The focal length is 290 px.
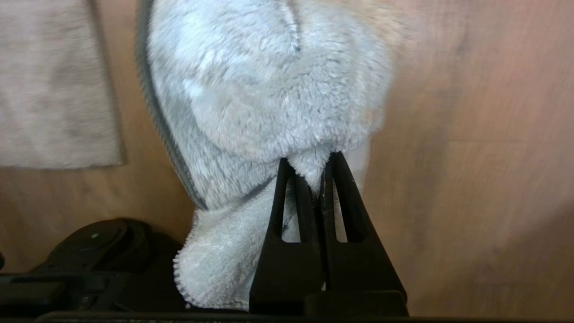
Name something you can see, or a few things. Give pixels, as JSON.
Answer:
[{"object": "cloth", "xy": [273, 85]}]

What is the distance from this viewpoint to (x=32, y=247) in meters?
0.556

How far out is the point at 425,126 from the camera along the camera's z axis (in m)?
0.456

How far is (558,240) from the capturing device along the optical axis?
53.8 centimetres

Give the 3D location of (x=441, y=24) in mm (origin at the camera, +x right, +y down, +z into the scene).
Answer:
(217, -187, 398)

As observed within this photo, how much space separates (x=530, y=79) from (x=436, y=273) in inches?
15.23

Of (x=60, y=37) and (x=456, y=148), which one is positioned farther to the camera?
(x=456, y=148)

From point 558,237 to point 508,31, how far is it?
41.1 centimetres

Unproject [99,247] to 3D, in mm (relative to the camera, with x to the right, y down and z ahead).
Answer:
(-279, 134, 427)

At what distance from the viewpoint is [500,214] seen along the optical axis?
52.3 cm

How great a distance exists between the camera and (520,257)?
556 millimetres

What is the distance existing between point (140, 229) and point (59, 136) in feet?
0.627

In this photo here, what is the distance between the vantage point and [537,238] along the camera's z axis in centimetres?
54.1

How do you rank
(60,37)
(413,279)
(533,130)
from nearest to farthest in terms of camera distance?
(60,37)
(533,130)
(413,279)

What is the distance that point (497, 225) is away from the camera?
53.3 centimetres

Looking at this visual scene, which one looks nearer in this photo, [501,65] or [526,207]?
[501,65]

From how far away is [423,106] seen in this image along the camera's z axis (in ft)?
1.454

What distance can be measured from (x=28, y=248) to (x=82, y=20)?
0.462 m
